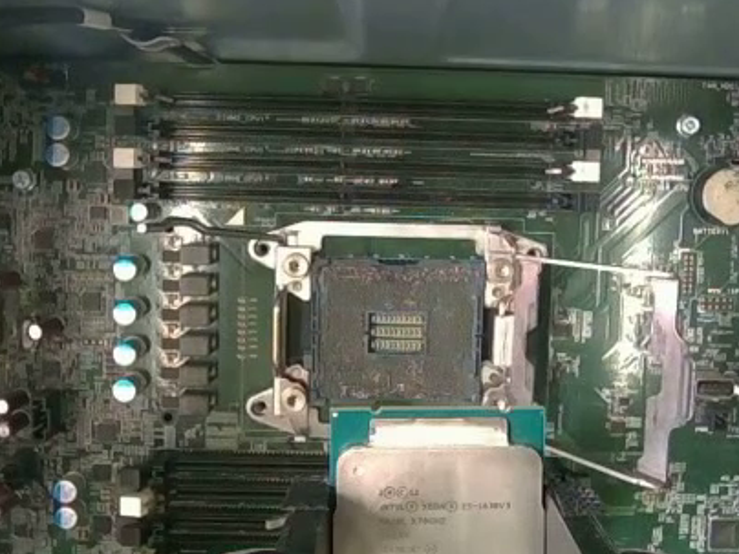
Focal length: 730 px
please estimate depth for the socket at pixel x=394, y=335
about 10.0 in
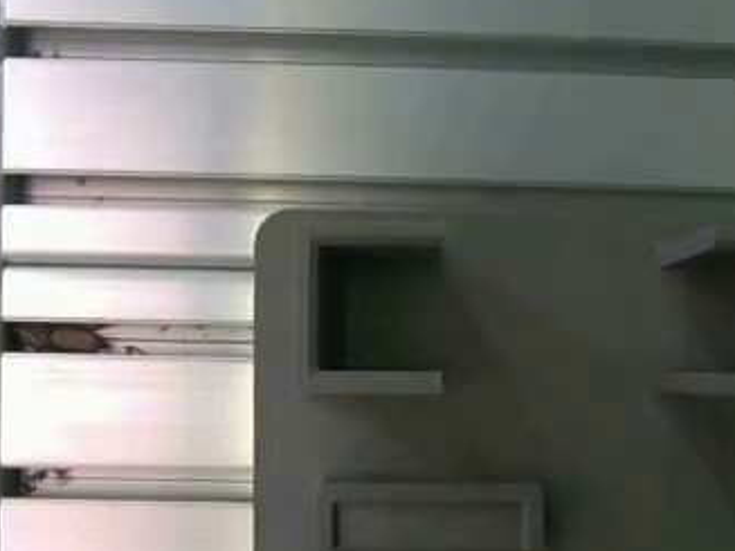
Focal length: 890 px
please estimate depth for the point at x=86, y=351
about 9.7 in
